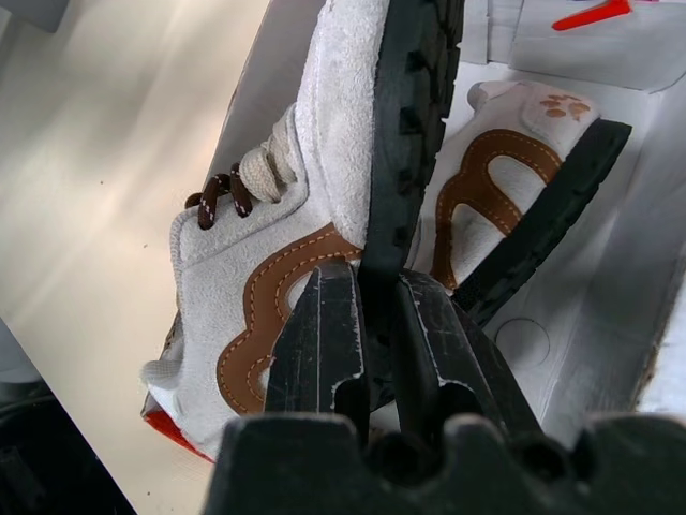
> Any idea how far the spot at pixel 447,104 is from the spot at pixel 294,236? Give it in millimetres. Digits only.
51
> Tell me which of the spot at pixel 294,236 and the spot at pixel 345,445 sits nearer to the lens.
spot at pixel 345,445
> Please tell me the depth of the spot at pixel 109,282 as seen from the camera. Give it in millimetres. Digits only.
264
